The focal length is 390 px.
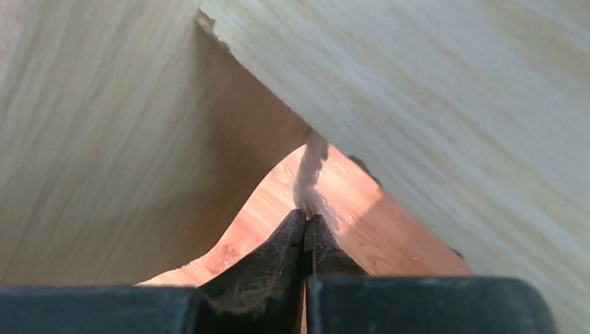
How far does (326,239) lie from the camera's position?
111mm

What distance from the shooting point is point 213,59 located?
0.067m

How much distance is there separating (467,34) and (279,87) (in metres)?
0.024

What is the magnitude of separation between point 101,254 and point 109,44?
47 mm

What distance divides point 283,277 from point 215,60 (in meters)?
0.047

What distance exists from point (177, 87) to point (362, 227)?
0.269 metres

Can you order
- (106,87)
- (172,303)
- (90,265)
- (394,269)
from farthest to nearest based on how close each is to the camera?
(394,269) > (90,265) > (106,87) > (172,303)

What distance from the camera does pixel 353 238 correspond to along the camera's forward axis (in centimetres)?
30.2

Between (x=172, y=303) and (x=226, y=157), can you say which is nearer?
(x=172, y=303)

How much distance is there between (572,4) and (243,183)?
8.6cm

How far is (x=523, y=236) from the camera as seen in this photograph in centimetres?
4.1

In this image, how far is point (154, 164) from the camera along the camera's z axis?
74mm

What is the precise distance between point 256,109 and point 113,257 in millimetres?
44

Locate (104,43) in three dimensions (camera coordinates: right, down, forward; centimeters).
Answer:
(-2.4, -1.6, 5.1)

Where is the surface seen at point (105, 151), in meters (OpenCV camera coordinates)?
(-0.030, -0.002, 0.064)

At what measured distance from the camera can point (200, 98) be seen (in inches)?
2.80

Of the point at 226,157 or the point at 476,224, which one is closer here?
the point at 476,224

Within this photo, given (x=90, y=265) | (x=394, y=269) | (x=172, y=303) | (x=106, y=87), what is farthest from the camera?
(x=394, y=269)

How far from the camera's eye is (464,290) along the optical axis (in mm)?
33

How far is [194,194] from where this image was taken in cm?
9.2

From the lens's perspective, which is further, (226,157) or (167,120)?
(226,157)

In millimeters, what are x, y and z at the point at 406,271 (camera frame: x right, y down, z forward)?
(89, 83, 299)

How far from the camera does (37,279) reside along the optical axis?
0.234 ft
